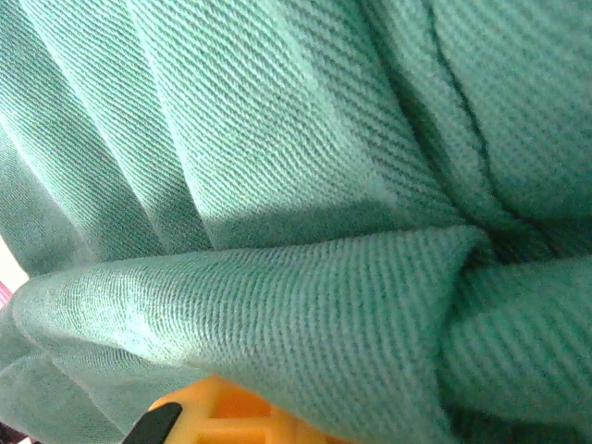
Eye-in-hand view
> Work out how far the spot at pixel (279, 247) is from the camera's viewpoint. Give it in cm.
I'd say 7.9 cm.
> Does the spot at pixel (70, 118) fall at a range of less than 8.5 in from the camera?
Yes
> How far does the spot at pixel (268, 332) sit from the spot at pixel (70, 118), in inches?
Around 3.7 in.
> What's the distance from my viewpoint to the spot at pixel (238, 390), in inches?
I'd say 2.9 in.
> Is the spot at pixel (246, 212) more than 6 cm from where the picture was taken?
Yes
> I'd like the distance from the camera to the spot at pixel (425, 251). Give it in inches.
I'd estimate 2.5 in.
